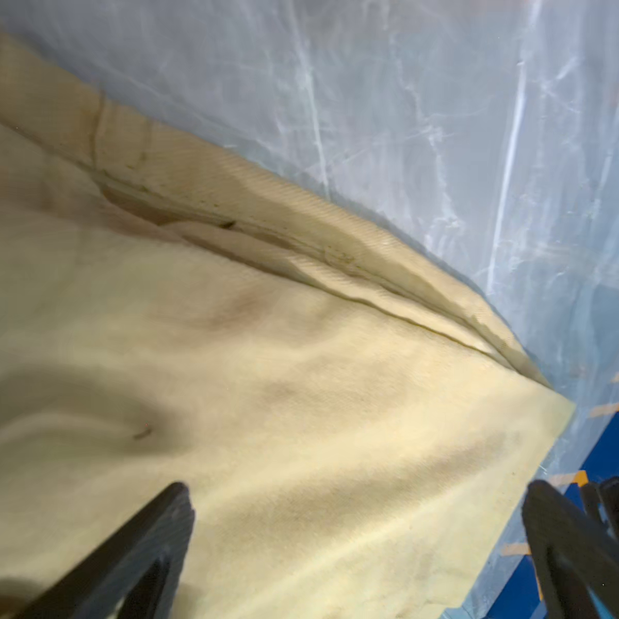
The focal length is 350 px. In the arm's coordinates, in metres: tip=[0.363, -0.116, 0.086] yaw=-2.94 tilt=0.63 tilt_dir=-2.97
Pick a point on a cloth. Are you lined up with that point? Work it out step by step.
Cloth: at (142, 321)
Where the gripper would land if it went straight down: (261, 364)
Gap right in the image ≈ -0.036 m
Gap up in the image ≈ 0.035 m
Image right, in the arm's axes = (cos(yaw), sin(yaw)) = (cos(-2.94), sin(-2.94)) = (-0.980, -0.200)
Image up, in the arm's axes = (-sin(yaw), cos(yaw)) = (0.200, -0.980)
Move = gap right * image right + gap up * image up = -0.036 * (-0.980, -0.200) + 0.035 * (0.200, -0.980) = (0.042, -0.027) m
Goal = tip + move = (0.363, -0.116) + (0.042, -0.027) = (0.405, -0.143) m
Distance to move = sqrt(0.042^2 + (-0.027)^2) = 0.050 m
Lined up (within 0.02 m)? 0.050 >= 0.02, so no
